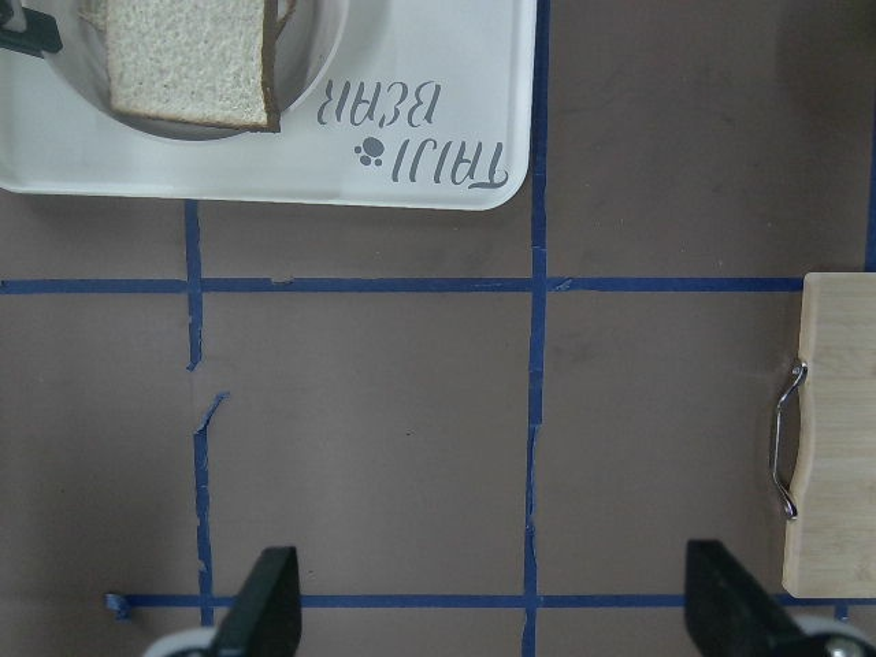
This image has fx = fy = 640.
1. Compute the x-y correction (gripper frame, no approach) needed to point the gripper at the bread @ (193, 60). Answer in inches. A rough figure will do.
It's 6 inches left and 8 inches up in the gripper's frame.
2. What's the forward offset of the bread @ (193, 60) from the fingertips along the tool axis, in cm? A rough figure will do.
Still 25 centimetres.
